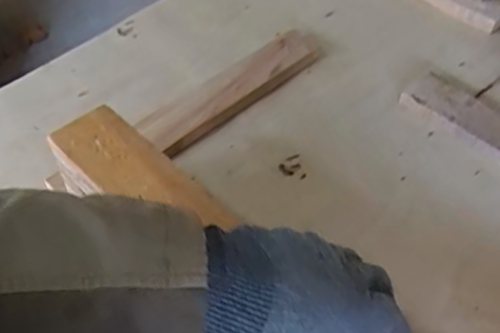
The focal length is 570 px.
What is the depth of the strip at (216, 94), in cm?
63.6
